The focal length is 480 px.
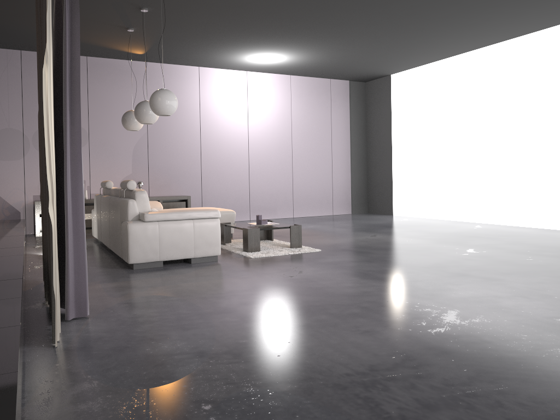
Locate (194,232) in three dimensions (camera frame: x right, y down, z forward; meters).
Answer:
(-0.86, 0.46, 4.85)

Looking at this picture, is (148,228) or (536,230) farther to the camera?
(536,230)

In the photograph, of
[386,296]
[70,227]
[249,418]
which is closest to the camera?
[249,418]

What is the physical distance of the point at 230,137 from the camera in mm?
9551

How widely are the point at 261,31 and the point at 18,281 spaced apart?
211 inches

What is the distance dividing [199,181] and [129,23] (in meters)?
3.44

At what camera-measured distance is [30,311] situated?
10.4 ft

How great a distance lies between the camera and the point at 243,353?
2354 millimetres

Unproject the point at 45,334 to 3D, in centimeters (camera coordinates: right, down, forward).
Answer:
(-130, 83, 269)

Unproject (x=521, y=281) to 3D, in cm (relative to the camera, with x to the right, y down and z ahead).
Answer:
(189, 75, 378)

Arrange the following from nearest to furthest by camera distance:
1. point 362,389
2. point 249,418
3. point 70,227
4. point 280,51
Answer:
point 249,418 < point 362,389 < point 70,227 < point 280,51

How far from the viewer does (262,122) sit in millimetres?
9879

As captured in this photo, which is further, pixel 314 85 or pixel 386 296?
pixel 314 85

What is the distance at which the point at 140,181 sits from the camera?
8.50 m

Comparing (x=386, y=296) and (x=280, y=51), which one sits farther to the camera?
(x=280, y=51)

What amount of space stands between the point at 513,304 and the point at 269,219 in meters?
7.06

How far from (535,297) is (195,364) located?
2378mm

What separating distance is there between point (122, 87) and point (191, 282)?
18.5ft

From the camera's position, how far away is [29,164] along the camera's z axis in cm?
793

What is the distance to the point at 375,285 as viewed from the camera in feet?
12.3

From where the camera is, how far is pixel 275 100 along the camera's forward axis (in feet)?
32.8

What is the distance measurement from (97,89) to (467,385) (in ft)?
26.1

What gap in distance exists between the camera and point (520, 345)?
2385 millimetres
